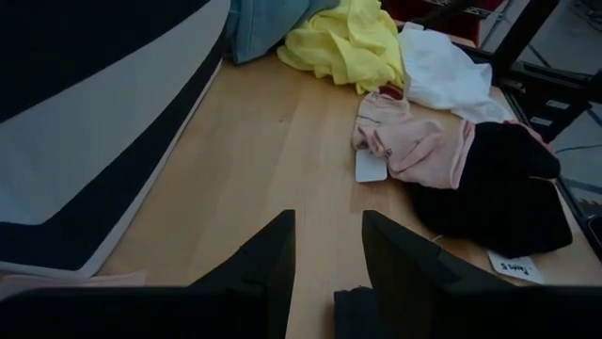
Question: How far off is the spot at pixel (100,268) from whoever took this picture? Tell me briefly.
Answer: About 23.7 centimeters.

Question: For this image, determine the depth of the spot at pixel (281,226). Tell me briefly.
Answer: About 9.0 centimeters.

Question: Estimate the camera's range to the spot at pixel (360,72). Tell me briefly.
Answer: Estimated at 46.6 centimeters.

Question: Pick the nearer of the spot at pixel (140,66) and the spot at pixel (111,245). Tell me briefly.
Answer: Going with the spot at pixel (140,66).

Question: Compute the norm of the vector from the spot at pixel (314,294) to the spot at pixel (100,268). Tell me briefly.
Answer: 17.3 centimeters or so.

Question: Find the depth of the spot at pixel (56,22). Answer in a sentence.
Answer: I'd say 11.9 centimeters.

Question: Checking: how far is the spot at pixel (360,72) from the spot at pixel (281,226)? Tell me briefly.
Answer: roughly 42.4 centimeters

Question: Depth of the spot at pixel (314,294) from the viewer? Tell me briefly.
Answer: Maybe 25.8 centimeters.

